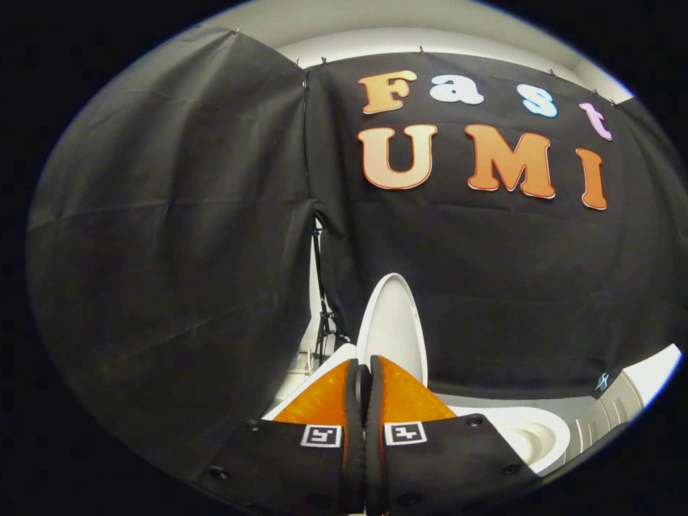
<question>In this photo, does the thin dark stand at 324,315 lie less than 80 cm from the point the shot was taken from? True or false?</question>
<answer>false</answer>
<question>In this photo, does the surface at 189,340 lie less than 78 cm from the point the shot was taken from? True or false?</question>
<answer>true</answer>
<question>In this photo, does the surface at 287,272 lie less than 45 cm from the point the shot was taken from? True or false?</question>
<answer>false</answer>
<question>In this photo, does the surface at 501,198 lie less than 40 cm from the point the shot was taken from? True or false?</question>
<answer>false</answer>
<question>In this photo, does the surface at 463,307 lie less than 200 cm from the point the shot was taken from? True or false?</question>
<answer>true</answer>
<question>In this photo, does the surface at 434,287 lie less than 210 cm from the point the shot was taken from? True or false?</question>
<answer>true</answer>
